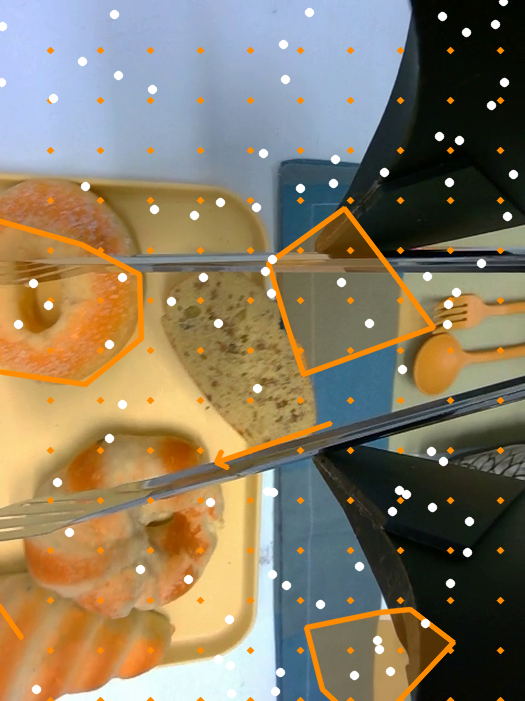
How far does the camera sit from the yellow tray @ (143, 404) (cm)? The z-distance from the camera to the yellow tray @ (143, 404) is 25.4 centimeters.
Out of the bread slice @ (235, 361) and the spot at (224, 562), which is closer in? Of the bread slice @ (235, 361) and the spot at (224, 562), the camera is closer to the bread slice @ (235, 361).
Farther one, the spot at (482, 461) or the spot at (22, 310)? Of the spot at (482, 461) and the spot at (22, 310), the more distant from the viewpoint is the spot at (482, 461).
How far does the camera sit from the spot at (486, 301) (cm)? From the lens, the spot at (486, 301) is about 28.7 centimeters away.
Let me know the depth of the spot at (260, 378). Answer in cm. Measured from the camera, the spot at (260, 378) is 23.0 centimeters away.
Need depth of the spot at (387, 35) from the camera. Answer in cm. Seen from the camera, the spot at (387, 35) lies at a depth of 23.7 centimeters.
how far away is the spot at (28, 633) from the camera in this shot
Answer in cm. The spot at (28, 633) has a depth from the camera of 23.0 centimeters.
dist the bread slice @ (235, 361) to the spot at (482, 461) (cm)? The distance of the bread slice @ (235, 361) from the spot at (482, 461) is about 19.5 centimeters.
